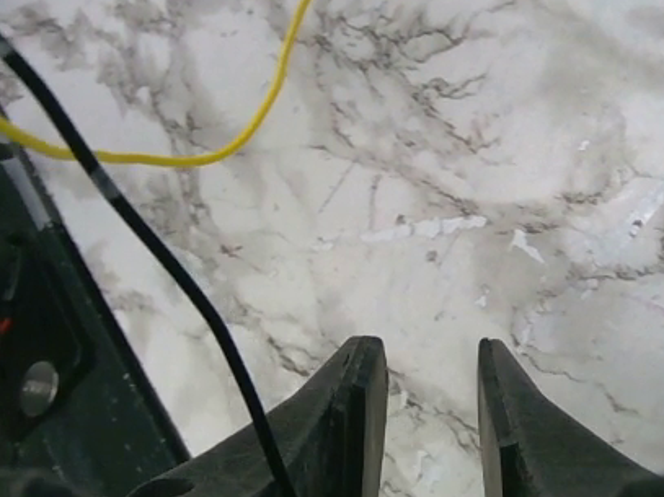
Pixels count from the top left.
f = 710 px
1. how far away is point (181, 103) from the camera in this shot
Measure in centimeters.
41.9 centimeters
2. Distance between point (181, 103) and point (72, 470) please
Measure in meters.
0.204 meters
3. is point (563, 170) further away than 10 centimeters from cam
yes
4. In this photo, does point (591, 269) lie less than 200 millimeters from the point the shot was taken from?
no
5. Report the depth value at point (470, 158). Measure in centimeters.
29.1 centimeters
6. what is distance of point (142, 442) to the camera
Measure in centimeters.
36.3 centimeters
